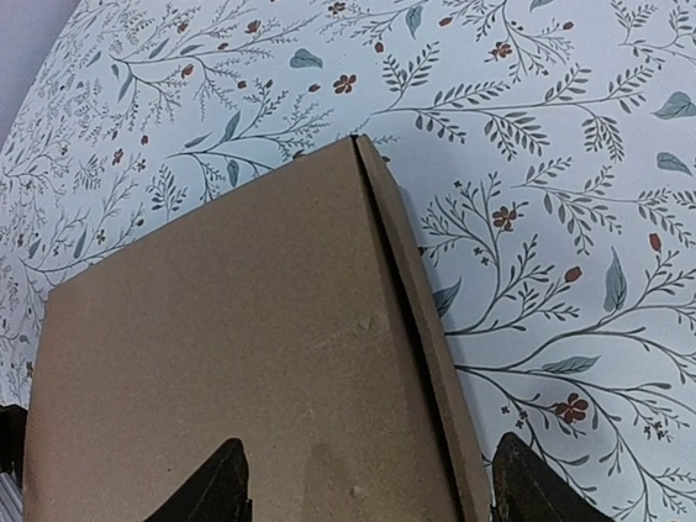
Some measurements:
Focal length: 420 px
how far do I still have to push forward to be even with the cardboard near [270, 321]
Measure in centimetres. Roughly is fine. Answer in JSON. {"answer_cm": 8}
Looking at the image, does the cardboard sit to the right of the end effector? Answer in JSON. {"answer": false}
